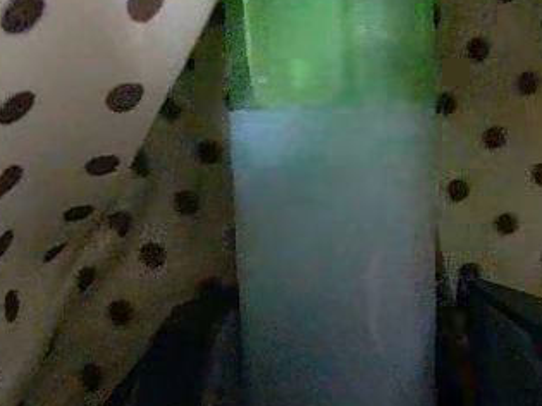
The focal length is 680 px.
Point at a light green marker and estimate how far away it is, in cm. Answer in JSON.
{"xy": [336, 181], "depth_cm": 8.2}
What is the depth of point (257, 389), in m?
0.089
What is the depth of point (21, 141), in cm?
6.9
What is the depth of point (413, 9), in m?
0.080
